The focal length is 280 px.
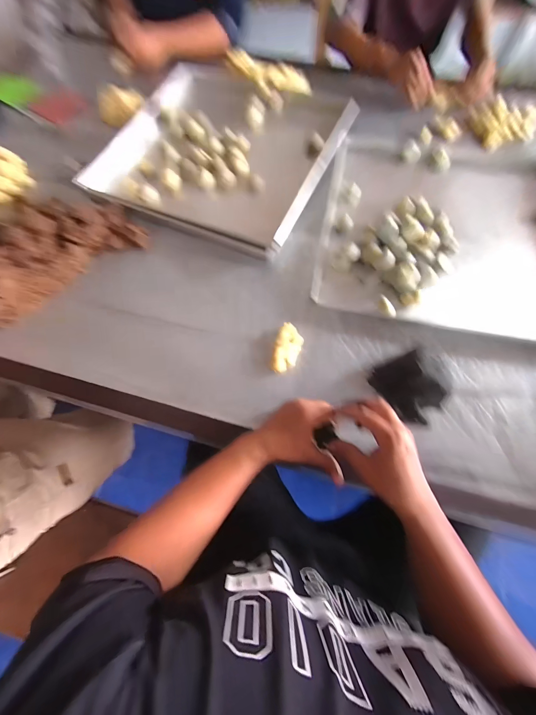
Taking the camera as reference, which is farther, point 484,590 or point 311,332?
point 311,332

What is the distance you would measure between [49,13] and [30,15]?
0.11 metres

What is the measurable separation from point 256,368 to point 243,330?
0.08 m

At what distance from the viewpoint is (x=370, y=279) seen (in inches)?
22.48

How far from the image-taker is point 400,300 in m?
0.56

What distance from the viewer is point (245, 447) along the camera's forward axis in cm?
40.6

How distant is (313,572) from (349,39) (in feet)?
4.67

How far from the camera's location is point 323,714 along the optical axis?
0.573 feet

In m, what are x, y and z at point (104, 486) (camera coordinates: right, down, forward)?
(-0.698, 0.550, 1.193)

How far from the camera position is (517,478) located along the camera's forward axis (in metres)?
0.45

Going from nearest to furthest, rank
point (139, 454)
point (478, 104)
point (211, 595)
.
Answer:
point (211, 595)
point (478, 104)
point (139, 454)

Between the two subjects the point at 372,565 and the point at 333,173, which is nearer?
the point at 372,565

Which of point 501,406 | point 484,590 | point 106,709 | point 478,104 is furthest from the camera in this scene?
point 478,104

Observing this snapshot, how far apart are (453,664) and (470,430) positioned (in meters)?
0.32

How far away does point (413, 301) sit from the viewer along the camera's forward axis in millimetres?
541

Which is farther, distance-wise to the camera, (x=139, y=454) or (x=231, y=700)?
(x=139, y=454)

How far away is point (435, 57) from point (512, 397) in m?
1.09

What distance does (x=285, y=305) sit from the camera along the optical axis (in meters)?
0.57

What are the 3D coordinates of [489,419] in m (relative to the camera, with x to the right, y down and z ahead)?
(0.379, 0.105, 0.480)

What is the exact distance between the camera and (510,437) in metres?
0.46

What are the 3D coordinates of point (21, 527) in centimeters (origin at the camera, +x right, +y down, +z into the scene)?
(-50.5, 34.9, 57.4)

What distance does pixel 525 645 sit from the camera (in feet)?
1.03

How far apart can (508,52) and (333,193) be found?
1.48m
